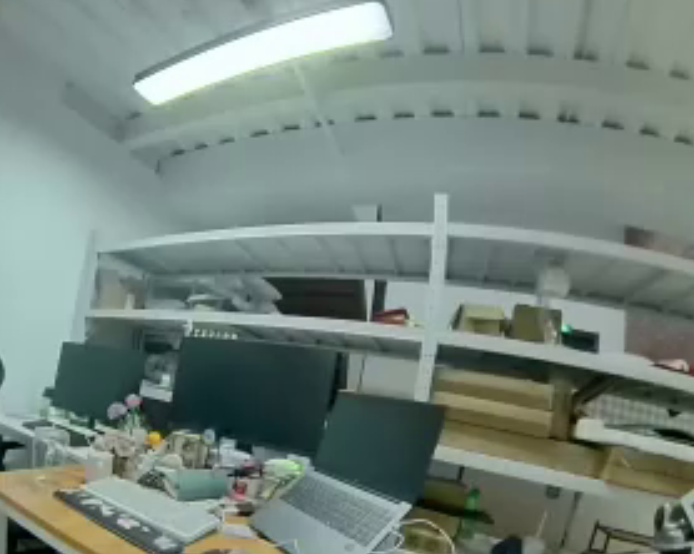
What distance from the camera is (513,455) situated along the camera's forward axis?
136.6cm

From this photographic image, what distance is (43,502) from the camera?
0.571m

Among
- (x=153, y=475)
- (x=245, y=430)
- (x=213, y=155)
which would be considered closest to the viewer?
(x=153, y=475)

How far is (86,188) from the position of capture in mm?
2120

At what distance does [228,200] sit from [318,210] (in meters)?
0.635

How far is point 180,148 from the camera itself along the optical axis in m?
2.913

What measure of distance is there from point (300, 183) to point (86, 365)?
1.747 metres

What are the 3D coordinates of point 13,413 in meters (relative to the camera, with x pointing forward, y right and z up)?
(1.393, -1.751, -0.629)

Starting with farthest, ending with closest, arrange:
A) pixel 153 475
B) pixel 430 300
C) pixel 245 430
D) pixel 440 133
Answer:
pixel 440 133 → pixel 430 300 → pixel 245 430 → pixel 153 475

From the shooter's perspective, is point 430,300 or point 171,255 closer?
point 430,300

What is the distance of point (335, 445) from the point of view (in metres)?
1.003

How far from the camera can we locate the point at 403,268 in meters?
2.151

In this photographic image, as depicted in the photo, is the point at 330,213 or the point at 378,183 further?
the point at 330,213

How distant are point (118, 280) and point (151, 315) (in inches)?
16.13

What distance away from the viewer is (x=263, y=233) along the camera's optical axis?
1.825 metres

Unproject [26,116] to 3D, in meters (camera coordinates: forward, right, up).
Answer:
(1.669, -1.624, 1.071)

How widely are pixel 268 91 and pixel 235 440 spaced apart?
1.940 meters

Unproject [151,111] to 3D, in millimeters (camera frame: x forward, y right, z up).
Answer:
(2451, -1225, 1235)

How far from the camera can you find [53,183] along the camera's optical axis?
1.858m

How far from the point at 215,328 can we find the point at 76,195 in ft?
4.237

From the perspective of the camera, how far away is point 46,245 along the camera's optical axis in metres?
1.774

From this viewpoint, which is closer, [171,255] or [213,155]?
[171,255]

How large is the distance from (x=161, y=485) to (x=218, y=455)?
24.8cm
